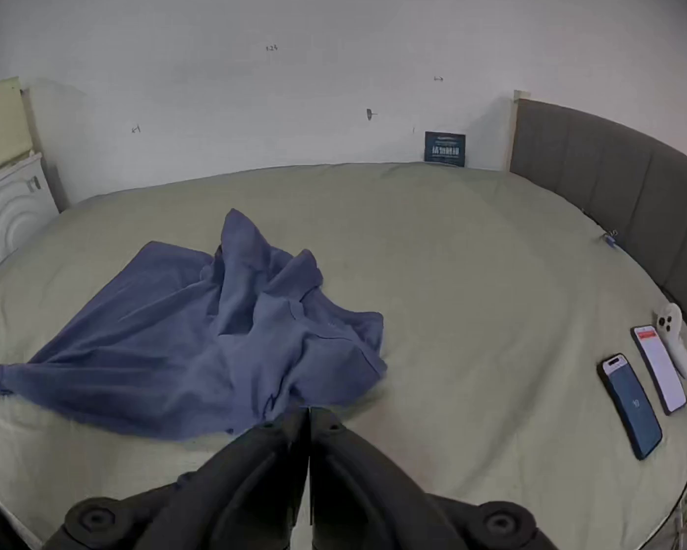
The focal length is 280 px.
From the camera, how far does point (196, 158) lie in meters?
0.974

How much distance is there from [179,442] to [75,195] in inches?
61.96

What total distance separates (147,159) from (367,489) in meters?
1.347

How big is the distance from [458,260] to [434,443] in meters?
0.296

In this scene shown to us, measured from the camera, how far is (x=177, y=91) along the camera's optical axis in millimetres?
802

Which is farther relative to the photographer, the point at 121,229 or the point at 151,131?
the point at 151,131

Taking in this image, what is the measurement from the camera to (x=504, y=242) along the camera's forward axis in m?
0.477

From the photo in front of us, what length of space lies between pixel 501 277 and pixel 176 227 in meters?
0.662

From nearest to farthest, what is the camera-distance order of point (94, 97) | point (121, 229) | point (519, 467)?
1. point (519, 467)
2. point (121, 229)
3. point (94, 97)

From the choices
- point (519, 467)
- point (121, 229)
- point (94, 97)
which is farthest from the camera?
point (94, 97)

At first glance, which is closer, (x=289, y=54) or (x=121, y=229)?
(x=121, y=229)

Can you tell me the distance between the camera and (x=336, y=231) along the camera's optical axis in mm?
514

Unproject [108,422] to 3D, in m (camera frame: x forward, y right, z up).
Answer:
(0.195, -0.245, -0.157)

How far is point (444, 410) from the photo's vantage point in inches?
9.39

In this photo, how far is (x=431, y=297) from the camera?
0.365 metres

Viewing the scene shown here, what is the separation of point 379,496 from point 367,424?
197mm

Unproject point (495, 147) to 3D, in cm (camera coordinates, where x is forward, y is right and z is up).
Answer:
(100.2, 65.3, 53.4)

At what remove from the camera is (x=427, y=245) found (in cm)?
47.0

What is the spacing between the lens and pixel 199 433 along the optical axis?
20.5 centimetres

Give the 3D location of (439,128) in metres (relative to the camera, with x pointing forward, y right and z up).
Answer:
(0.970, 0.389, 0.569)

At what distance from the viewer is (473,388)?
0.839ft

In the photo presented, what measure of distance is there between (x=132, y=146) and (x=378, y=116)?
1038 mm

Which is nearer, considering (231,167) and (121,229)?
(121,229)
